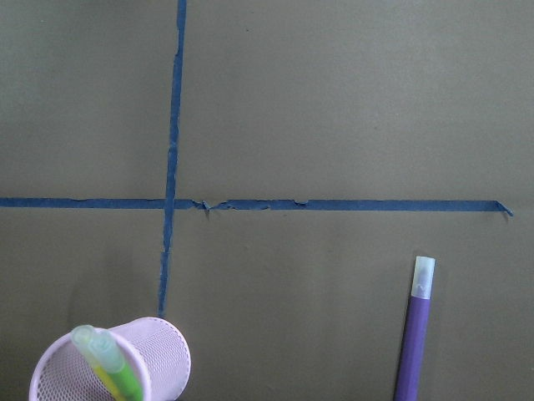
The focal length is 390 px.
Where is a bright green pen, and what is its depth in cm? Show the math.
Position in the image: (104, 348)
Opposite edges: (107, 373), (127, 362)
Apparent span = sqrt((127 - 107)^2 + (373 - 362)^2) = 23 px
Real span: about 1.6 cm
Depth = focal length * real span / apparent span = 390 * 1.6 / 23 = 27.1 cm
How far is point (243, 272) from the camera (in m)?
0.363
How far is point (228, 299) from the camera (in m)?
0.360
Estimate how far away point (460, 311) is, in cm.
33.2
